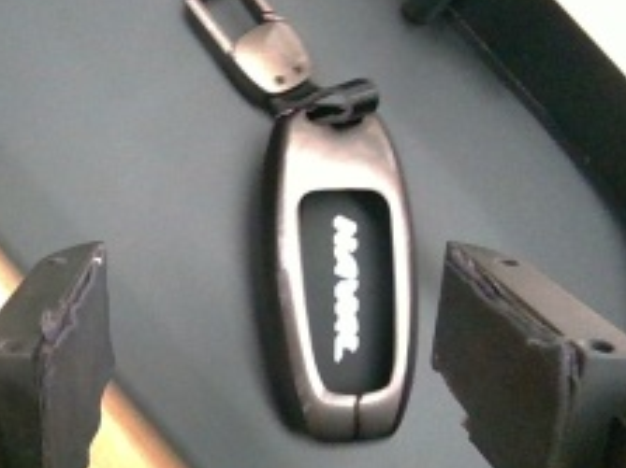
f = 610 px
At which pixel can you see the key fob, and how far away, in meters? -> <335, 301>, 0.162 m
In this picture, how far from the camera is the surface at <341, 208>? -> 0.167 m
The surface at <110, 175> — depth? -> 0.166 m
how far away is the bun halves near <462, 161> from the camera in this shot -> Not in frame
